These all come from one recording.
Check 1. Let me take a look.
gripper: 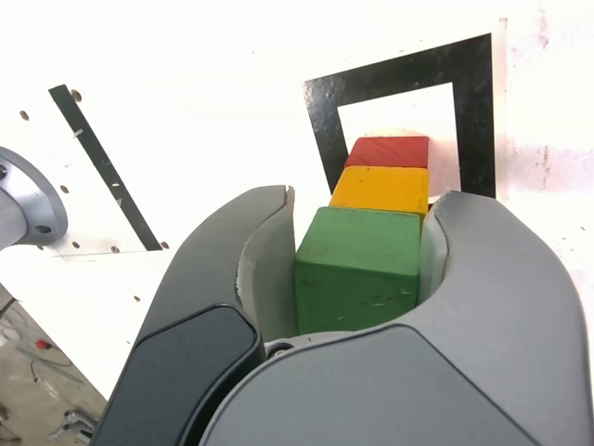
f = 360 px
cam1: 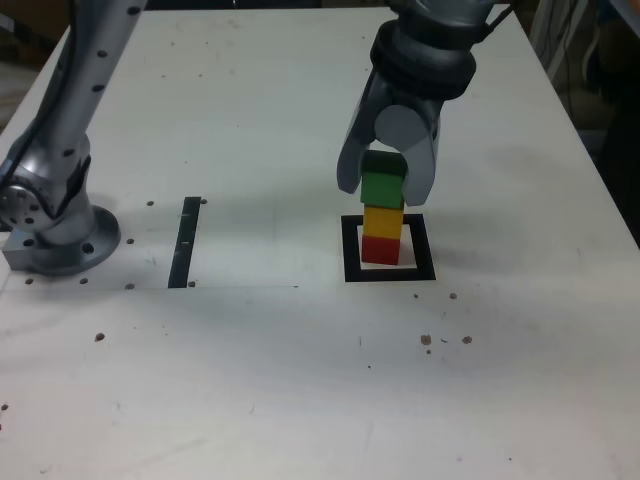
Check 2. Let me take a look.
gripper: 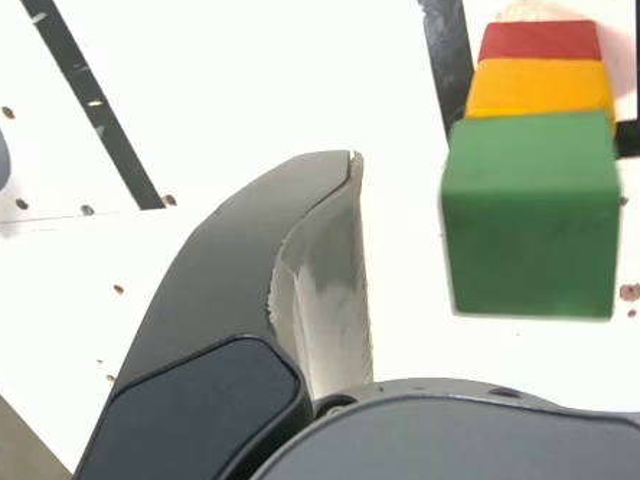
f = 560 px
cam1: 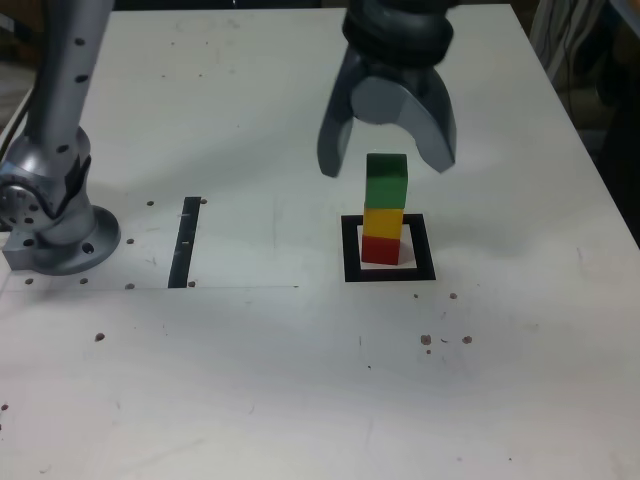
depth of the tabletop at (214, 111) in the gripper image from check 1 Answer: about 23.5cm
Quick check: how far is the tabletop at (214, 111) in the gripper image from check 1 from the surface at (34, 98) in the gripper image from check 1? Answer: about 15.5cm
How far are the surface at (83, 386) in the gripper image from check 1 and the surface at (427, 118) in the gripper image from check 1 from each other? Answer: about 310.8cm
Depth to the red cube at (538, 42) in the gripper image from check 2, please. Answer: about 18.7cm
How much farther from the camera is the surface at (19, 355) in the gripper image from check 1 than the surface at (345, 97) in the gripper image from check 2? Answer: 236.3cm
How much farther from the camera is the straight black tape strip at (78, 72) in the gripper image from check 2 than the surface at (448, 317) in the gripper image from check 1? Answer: 23.2cm
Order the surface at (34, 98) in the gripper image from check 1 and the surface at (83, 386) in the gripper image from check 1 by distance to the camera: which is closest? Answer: the surface at (34, 98) in the gripper image from check 1
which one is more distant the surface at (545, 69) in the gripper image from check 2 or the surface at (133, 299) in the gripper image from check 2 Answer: the surface at (133, 299) in the gripper image from check 2
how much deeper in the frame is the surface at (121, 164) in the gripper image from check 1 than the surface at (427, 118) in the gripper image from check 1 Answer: about 8.9cm
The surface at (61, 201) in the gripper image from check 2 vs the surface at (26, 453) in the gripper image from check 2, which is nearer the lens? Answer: the surface at (61, 201) in the gripper image from check 2
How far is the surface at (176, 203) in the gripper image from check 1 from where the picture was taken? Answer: about 29.2cm
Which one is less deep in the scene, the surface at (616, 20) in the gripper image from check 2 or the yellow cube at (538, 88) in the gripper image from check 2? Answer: the yellow cube at (538, 88) in the gripper image from check 2
